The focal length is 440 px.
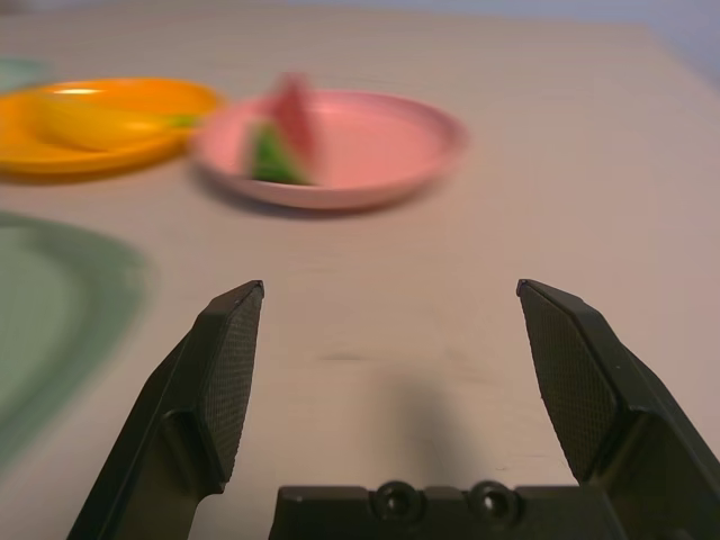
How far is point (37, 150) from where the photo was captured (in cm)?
31.7

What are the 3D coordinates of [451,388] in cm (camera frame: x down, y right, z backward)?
(4.7, 3.8, -17.3)

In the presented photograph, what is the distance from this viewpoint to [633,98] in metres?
0.412

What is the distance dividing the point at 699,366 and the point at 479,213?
132mm

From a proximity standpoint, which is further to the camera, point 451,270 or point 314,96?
point 314,96

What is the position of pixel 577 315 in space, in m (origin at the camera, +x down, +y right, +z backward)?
(0.010, 0.050, -0.099)

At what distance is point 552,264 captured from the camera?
0.760 feet

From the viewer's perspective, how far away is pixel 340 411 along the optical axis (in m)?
0.163

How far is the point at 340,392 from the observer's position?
170mm

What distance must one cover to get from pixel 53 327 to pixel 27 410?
41 mm

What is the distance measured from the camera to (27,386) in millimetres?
167

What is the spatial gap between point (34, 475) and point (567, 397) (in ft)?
0.521

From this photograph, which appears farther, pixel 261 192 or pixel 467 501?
pixel 261 192

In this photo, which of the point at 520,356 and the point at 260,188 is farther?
the point at 260,188

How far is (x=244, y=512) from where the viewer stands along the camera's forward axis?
13.3cm

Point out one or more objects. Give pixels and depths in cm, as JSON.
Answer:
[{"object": "pink plate", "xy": [372, 146], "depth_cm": 33.3}]

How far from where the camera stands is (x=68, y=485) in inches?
5.40

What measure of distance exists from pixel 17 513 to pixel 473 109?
396 millimetres
